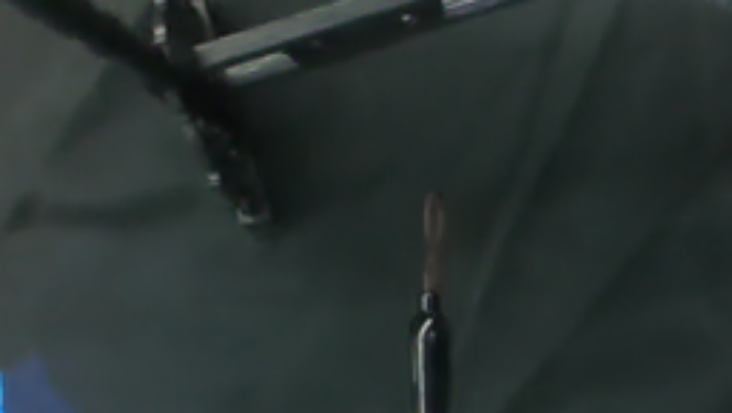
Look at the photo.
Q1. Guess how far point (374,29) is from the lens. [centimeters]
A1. 47.8 centimeters

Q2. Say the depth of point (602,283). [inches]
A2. 22.0 inches

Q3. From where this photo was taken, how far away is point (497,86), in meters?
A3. 0.568 meters

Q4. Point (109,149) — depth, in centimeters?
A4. 58.7 centimeters

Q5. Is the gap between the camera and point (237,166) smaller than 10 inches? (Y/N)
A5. N

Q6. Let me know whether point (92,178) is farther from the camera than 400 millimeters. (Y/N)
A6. Y

